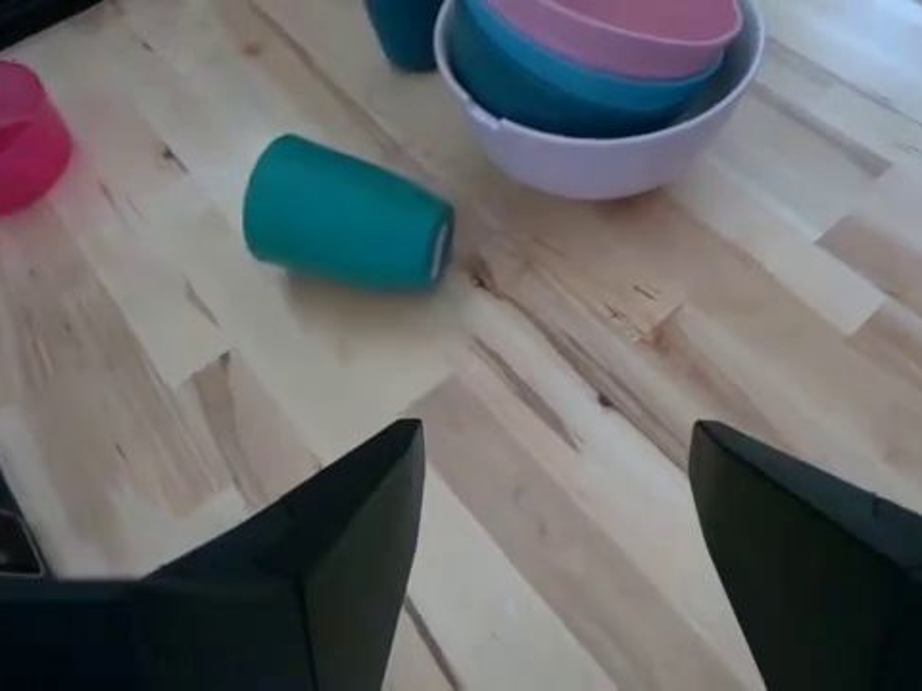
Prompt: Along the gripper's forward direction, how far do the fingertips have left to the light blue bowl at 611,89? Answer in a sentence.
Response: Measured along the approach axis, the fingertips are short of the light blue bowl at 611,89 by 0.235 m.

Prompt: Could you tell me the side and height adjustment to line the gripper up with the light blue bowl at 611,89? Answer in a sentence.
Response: The horizontal and vertical correction to target the light blue bowl at 611,89 is 0.041 m right and 0.067 m up.

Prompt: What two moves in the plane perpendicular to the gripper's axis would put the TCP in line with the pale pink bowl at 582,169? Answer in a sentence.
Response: The alignment correction needed for the pale pink bowl at 582,169 in the gripper frame is 0.030 m right and 0.028 m up.

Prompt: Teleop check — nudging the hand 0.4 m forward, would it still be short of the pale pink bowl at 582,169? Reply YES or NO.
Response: NO.

